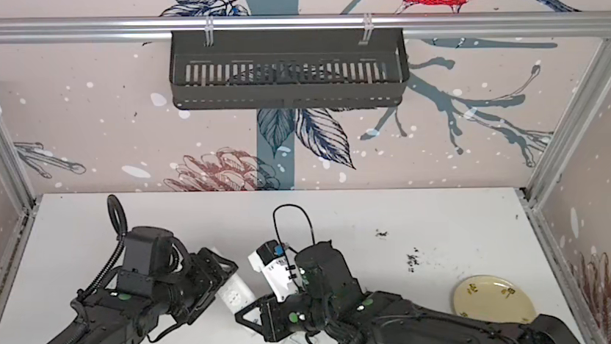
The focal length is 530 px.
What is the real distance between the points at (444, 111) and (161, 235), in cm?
70.6
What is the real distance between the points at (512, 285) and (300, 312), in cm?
51.6
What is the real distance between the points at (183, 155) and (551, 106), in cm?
77.7
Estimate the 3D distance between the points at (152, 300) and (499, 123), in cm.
85.3
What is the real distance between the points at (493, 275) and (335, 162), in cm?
41.1
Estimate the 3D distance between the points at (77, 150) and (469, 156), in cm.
87.1
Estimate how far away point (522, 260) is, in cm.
111.5
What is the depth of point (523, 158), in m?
1.199
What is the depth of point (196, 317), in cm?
84.5
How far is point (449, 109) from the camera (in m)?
1.111
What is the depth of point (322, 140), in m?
1.171
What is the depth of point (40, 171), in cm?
121.5
